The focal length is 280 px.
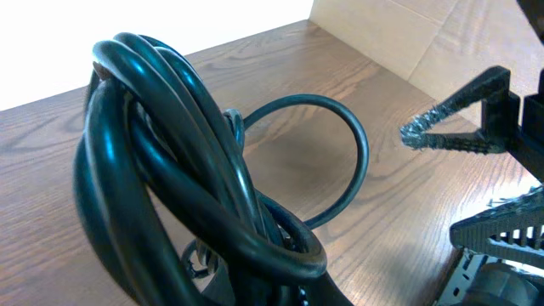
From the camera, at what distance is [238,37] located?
2.644ft

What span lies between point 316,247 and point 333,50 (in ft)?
2.86

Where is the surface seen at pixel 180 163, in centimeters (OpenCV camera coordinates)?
(-2.3, 0.3, 6.8)

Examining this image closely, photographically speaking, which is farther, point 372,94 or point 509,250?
point 372,94

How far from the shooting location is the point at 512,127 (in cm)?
20.2

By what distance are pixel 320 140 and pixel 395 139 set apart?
19.2cm

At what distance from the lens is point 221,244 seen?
0.206ft

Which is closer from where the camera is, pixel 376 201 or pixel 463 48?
pixel 376 201

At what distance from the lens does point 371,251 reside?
0.46 metres

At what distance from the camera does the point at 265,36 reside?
842mm

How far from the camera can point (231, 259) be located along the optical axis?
0.208ft

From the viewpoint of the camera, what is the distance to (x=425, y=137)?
214 millimetres

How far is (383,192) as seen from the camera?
21.38 inches

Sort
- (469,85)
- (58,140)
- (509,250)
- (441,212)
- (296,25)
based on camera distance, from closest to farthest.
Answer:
(509,250)
(469,85)
(58,140)
(441,212)
(296,25)

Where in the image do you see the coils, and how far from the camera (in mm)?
[171, 171], 64 mm

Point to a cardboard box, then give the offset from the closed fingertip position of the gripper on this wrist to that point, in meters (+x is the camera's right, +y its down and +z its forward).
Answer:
(382, 35), offset (0.329, -0.390, 0.730)

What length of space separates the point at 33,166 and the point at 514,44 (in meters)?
1.01

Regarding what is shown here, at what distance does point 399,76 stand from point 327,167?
0.47 m

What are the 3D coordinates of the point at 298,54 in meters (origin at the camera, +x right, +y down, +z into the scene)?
(0.073, -0.291, 0.812)
